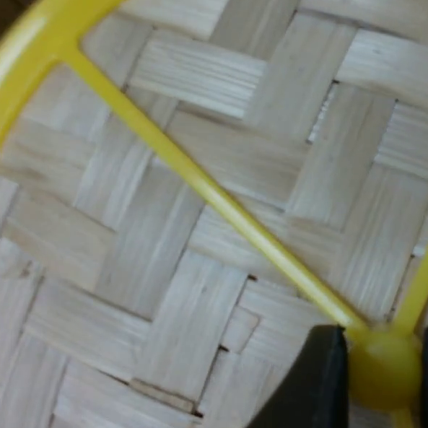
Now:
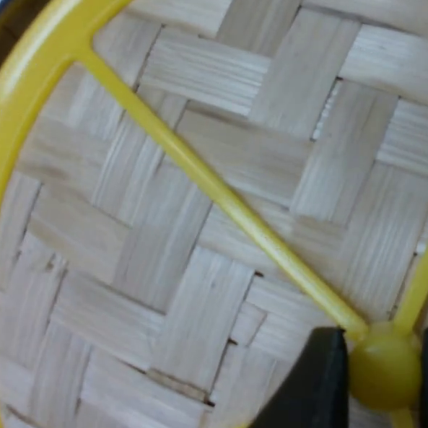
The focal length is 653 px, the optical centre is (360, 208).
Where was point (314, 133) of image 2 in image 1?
[310, 135]
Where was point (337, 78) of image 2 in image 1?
[333, 81]
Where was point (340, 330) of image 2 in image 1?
on the gripper
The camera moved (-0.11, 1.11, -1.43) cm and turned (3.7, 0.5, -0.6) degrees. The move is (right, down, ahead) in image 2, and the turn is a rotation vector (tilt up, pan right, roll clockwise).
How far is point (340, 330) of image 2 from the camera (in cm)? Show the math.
In image 1: it moves with the camera, so can't triangulate
Depth ≈ 11.4 cm
